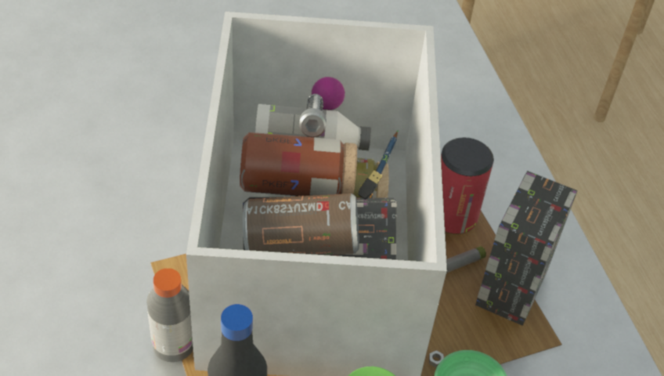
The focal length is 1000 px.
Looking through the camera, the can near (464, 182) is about forty-nine inches away.
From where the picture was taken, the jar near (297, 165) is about forty-five inches away.
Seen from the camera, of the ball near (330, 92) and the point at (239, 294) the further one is the ball near (330, 92).
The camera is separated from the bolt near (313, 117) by forty-six inches.
